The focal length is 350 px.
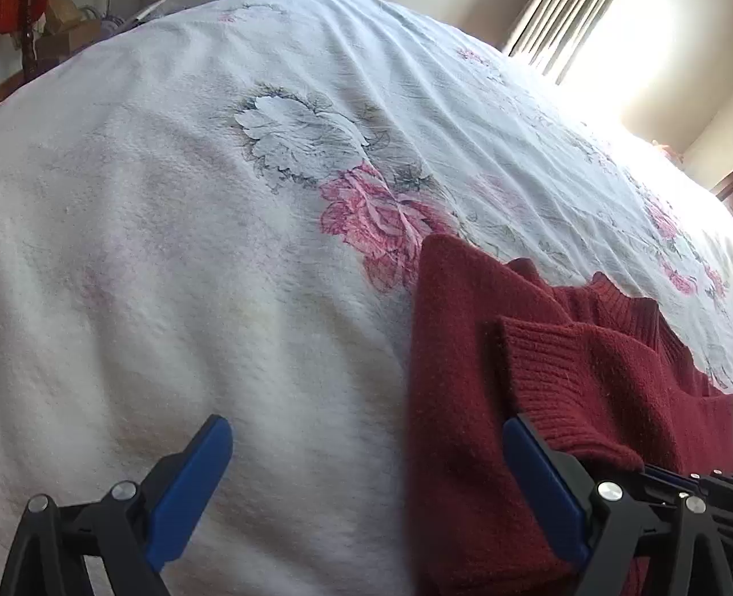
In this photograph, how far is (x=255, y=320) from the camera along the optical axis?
15.3 centimetres

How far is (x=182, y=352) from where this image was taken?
132 millimetres

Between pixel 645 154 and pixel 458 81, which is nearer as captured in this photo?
pixel 458 81

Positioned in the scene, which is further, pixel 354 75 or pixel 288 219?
pixel 354 75

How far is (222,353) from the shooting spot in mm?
138

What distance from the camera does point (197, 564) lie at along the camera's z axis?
0.285 ft

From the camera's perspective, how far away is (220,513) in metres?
0.102

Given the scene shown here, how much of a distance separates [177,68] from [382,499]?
451 millimetres

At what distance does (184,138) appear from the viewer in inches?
8.49

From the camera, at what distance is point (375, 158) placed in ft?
0.980

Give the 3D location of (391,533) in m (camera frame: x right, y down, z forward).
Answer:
(0.010, 0.094, 0.117)

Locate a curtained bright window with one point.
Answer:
(593, 13)

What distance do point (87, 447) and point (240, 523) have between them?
0.225 feet

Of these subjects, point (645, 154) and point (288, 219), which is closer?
point (288, 219)

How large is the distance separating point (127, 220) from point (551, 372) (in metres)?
0.233

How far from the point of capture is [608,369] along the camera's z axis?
15.4 cm

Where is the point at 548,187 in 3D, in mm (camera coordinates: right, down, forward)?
(236, -148, 400)

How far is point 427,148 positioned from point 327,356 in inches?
11.43
